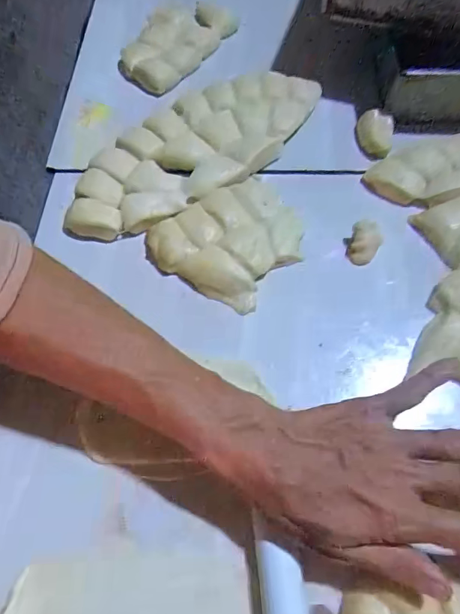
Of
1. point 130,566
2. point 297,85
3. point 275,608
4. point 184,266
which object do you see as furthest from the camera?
point 297,85

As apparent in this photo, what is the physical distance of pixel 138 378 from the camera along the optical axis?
234 mm

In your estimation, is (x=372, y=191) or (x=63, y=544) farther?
(x=372, y=191)

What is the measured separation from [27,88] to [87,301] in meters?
0.236

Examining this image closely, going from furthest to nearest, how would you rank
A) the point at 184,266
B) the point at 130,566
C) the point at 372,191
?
1. the point at 372,191
2. the point at 184,266
3. the point at 130,566

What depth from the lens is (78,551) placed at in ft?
0.900

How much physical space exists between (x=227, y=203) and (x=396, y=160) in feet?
0.562

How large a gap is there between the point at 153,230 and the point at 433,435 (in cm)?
26.5

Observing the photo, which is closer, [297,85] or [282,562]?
[282,562]

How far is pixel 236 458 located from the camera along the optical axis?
0.771 ft

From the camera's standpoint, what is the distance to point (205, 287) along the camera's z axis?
1.162 ft

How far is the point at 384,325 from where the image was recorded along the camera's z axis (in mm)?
463

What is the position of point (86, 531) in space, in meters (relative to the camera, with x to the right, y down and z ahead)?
(-0.095, 0.149, 0.279)

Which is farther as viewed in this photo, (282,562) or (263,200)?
(263,200)

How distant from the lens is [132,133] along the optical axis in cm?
42.5

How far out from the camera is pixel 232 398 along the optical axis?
249 mm

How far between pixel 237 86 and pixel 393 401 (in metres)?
0.343

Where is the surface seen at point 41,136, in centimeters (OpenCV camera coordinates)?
(-18.0, -16.3, 40.2)

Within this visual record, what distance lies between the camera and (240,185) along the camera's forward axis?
393 mm

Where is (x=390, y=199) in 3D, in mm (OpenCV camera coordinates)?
(150, -101, 393)

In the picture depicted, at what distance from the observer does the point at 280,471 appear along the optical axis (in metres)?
0.233

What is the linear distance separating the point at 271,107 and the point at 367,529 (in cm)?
37.4

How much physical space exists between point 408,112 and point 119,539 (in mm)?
454
